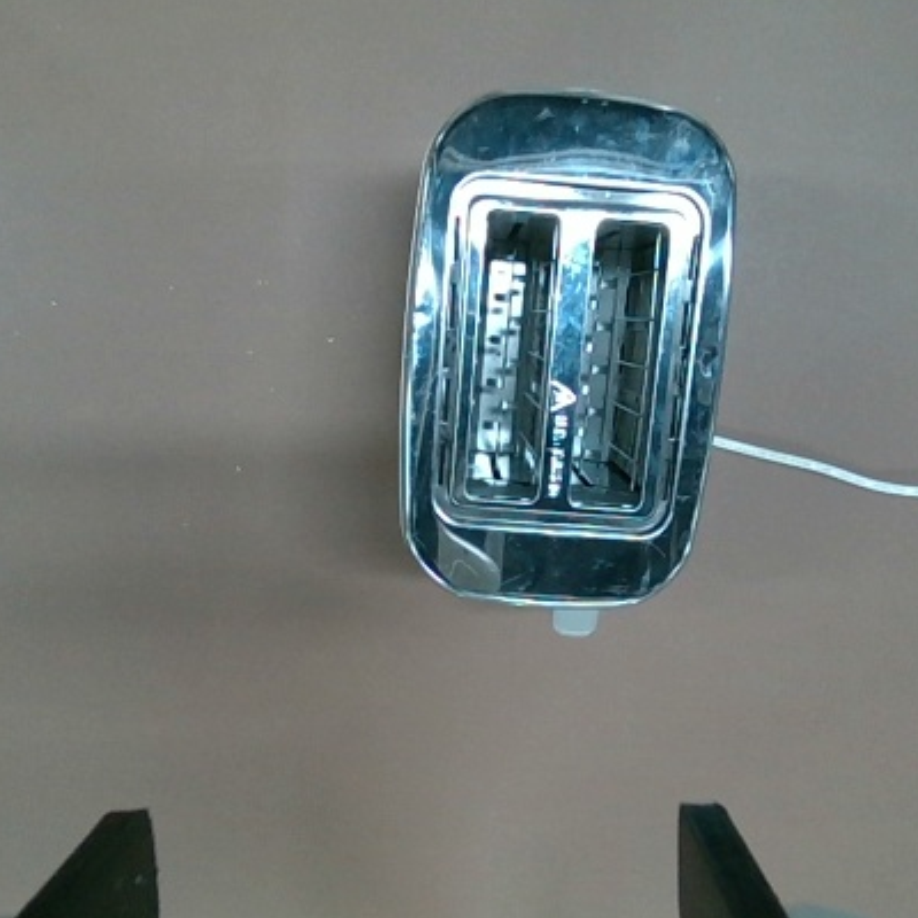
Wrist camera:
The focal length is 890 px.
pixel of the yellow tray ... Yellow tray not visible.
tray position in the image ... Not visible.
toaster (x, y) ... 568,414
